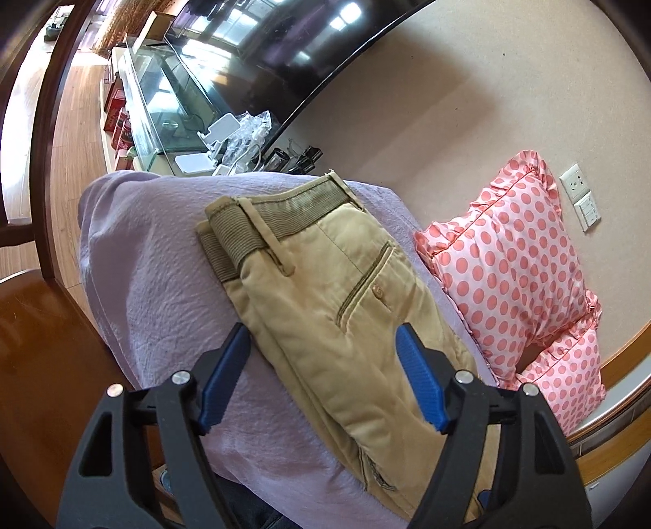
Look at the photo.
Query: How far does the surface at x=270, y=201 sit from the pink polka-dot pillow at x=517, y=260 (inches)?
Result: The distance from the pink polka-dot pillow at x=517, y=260 to the surface at x=270, y=201 is 20.7 inches.
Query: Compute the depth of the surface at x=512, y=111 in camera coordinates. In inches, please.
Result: The distance between the lens and the surface at x=512, y=111 is 16.7 inches.
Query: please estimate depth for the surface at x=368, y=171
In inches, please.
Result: Along the camera's viewing axis, the surface at x=368, y=171 is 26.4 inches out.
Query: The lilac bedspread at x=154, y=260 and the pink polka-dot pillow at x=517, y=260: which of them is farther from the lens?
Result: Of the lilac bedspread at x=154, y=260 and the pink polka-dot pillow at x=517, y=260, the more distant from the viewpoint is the pink polka-dot pillow.
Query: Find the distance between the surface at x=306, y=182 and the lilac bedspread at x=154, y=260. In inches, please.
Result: The lilac bedspread at x=154, y=260 lies at a distance from the surface at x=306, y=182 of about 5.9 inches.
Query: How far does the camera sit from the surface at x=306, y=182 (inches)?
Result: In this image, the depth of the surface at x=306, y=182 is roughly 8.6 inches.
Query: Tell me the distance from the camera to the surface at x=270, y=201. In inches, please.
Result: The camera is separated from the surface at x=270, y=201 by 6.5 inches.
